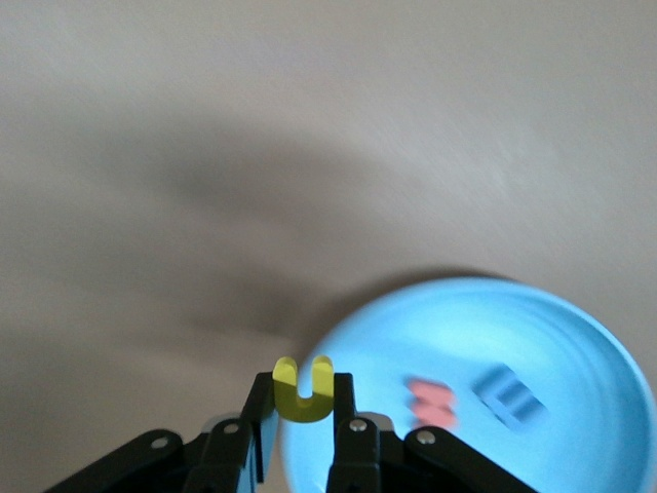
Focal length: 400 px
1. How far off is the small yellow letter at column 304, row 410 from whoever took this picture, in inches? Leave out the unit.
5.6
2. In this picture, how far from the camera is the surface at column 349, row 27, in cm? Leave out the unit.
19.8
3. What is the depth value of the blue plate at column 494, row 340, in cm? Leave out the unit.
22.1
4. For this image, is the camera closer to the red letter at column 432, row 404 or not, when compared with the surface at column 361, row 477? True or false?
false
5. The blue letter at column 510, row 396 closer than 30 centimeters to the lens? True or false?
true
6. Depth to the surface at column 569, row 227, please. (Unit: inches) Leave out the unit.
8.3
